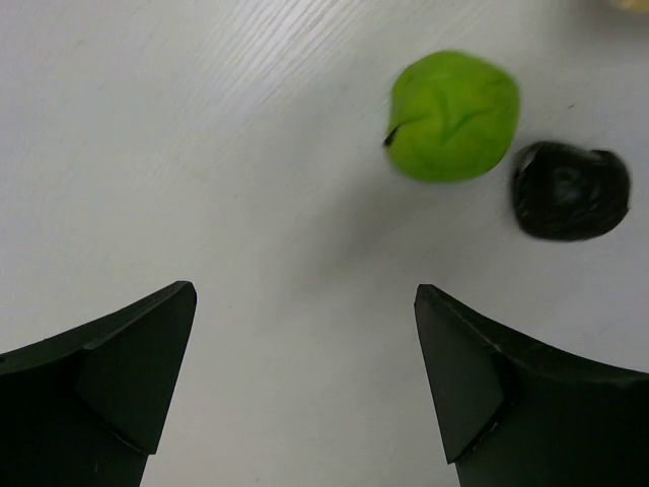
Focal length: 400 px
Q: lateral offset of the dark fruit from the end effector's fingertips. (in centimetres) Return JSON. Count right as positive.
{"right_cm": 14.0}
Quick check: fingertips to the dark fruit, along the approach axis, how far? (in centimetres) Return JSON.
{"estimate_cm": 7.4}
